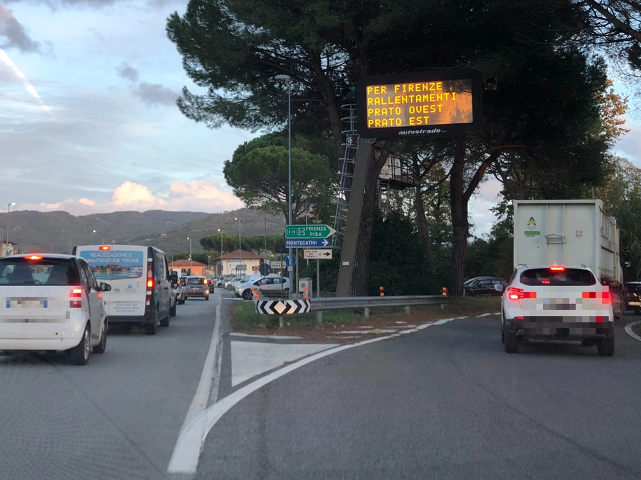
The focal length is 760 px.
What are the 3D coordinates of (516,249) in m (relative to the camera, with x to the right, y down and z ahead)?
(5.36, 0.25, 20.83)

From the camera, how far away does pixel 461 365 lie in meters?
11.8

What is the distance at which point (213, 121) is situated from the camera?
28003mm

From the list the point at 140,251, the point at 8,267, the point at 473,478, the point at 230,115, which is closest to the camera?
the point at 473,478

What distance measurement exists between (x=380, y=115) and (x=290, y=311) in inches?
242

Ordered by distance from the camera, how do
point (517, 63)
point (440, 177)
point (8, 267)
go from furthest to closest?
point (440, 177) > point (517, 63) > point (8, 267)

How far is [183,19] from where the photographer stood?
25808 mm

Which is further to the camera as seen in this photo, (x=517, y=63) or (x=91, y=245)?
(x=517, y=63)

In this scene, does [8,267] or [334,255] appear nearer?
[8,267]

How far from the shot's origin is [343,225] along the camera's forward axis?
33959 millimetres

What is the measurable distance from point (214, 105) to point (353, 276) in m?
8.04

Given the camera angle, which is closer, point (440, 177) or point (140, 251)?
point (140, 251)

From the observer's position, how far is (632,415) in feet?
25.6

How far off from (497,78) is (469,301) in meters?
12.8

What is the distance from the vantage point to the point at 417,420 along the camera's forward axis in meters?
7.47

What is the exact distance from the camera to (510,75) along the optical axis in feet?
73.8

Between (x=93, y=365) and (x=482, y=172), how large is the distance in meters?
24.9

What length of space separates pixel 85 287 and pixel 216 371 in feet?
7.75

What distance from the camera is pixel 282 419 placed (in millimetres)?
7560

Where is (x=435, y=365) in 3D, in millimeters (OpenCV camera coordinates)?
(1774, 1938, 11745)

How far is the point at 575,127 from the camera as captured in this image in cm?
2725

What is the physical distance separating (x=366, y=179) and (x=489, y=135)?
7.18 metres

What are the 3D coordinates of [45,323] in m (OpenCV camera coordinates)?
(-3.94, 1.20, 11.01)
